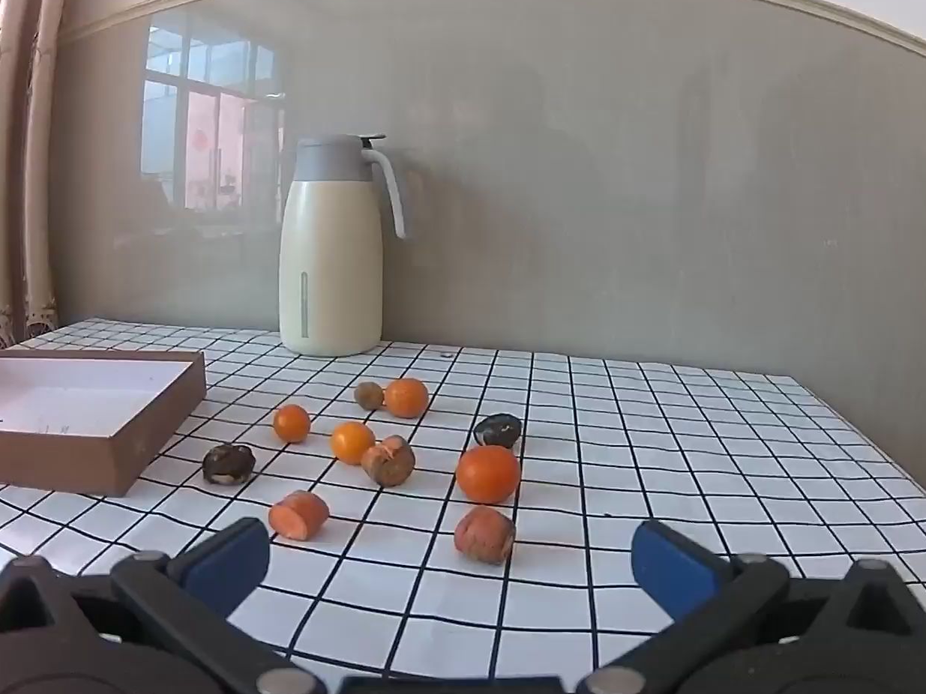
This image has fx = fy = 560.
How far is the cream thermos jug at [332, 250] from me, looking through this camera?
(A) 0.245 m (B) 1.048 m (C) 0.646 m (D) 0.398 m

(C) 0.646 m

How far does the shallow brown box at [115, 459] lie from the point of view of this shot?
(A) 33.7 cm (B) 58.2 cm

(A) 33.7 cm

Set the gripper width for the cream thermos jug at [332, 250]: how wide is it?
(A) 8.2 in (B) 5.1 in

(B) 5.1 in

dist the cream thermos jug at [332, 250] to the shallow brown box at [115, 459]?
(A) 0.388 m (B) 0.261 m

(A) 0.388 m

